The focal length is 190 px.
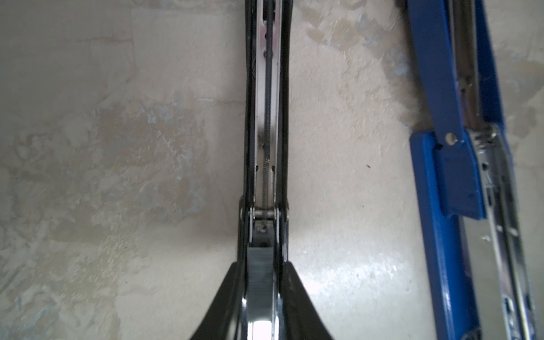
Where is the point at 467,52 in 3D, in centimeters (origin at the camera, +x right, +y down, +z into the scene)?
(10.8, -5.4, 9.9)

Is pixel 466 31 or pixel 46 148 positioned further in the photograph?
pixel 46 148

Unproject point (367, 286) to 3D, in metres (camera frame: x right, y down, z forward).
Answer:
(0.072, 0.077, 0.128)

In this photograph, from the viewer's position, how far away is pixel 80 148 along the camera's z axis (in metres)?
0.130

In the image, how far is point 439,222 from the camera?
0.118 metres

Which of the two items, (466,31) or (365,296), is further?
(365,296)

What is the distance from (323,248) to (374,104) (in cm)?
9.6

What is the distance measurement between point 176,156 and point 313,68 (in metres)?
0.106

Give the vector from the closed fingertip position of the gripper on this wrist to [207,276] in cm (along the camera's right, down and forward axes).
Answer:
(-3.5, 2.1, 3.6)

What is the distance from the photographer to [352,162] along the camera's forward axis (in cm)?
12.6

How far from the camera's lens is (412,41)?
124 millimetres

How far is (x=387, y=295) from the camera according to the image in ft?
0.420

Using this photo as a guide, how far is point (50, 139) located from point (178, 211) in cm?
9.9

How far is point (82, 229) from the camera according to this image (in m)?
0.131

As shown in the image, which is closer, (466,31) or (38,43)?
(466,31)

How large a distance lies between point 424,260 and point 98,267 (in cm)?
22.2

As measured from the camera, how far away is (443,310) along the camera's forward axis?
0.121 m

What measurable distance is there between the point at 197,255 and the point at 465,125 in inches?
6.84

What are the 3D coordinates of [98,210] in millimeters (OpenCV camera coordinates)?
(-112, 30, 131)

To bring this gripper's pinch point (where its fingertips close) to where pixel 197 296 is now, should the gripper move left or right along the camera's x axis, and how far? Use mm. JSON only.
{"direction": "left", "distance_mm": 43}

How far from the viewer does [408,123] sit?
0.125 m

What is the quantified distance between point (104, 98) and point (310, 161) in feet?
0.473

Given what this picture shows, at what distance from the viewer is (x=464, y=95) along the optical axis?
10.1 centimetres

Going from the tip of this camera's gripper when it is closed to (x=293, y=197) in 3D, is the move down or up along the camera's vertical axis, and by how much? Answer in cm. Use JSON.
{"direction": "up", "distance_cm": 3.0}

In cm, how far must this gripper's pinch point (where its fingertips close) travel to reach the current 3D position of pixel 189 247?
6.0
